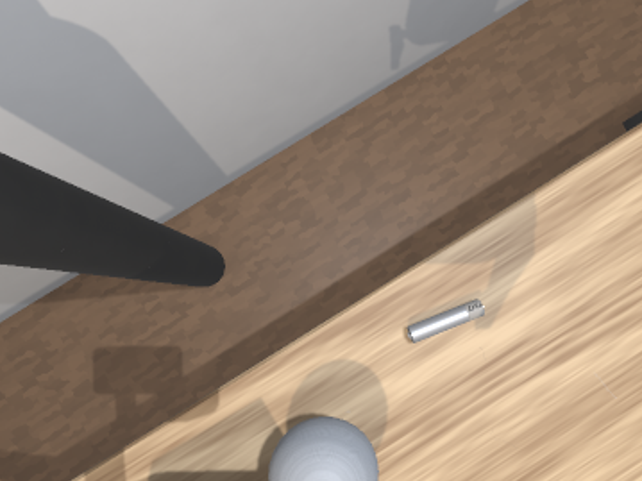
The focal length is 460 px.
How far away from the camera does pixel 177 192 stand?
0.924 meters

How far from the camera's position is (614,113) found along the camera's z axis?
101.6cm

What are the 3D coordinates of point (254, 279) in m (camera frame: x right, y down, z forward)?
(-0.136, 0.091, 0.998)

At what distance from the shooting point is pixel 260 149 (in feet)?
3.152

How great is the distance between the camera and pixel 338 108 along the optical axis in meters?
0.999

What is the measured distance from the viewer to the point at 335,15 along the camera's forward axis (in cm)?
69.2

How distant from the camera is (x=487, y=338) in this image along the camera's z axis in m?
0.258

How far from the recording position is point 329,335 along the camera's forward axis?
0.861 ft

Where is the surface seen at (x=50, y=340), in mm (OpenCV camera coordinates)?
(-556, 217, 997)

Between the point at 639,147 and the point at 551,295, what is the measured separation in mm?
103

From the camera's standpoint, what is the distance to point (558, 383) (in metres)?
0.253
